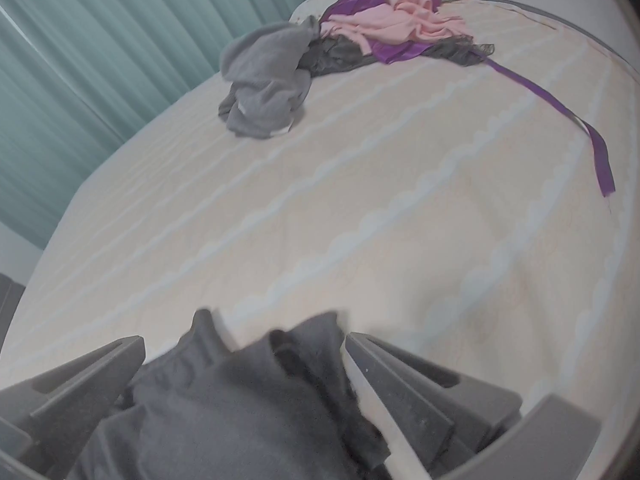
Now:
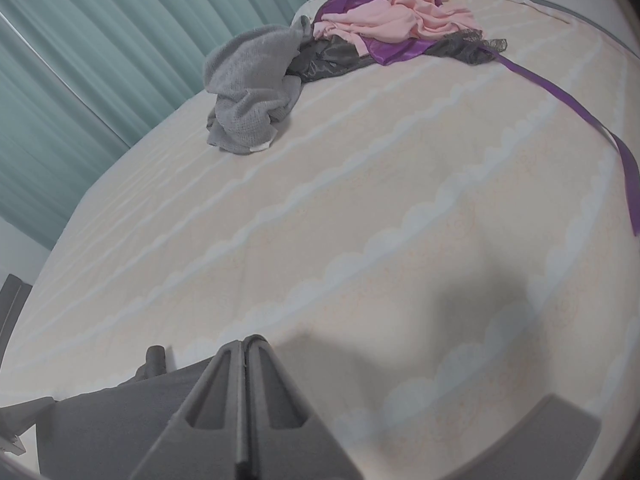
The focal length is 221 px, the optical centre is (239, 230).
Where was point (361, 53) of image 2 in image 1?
[365, 52]
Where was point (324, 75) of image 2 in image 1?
[331, 70]
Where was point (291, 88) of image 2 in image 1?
[302, 81]
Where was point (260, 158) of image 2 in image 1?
[281, 141]
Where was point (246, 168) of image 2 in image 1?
[269, 149]
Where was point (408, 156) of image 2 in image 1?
[414, 137]
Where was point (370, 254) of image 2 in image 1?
[394, 209]
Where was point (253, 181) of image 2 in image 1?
[278, 160]
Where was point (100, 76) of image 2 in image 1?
[96, 70]
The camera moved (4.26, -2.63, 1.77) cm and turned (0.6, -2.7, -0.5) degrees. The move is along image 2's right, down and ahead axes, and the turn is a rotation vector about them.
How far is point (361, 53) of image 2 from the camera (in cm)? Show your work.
Same point in image 1: (365, 52)
Lens distortion: too large to triangulate
Depth by eye ≈ 25.3 cm
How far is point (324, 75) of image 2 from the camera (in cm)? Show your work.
Same point in image 1: (331, 70)
Lens distortion: too large to triangulate
Depth by eye ≈ 29.4 cm
